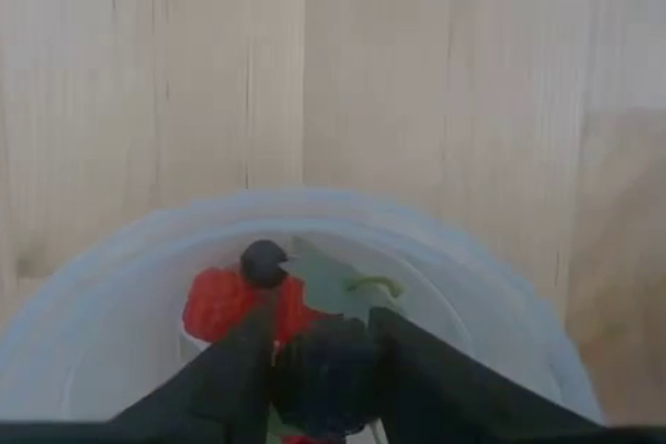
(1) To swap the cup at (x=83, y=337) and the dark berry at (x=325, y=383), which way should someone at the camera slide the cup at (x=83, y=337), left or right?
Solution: Right.
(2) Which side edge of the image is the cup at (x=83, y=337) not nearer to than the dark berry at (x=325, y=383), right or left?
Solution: Right.
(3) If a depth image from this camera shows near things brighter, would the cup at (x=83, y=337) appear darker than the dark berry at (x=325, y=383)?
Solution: Yes.
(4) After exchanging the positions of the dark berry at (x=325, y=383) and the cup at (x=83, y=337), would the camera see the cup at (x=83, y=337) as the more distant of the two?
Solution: No.
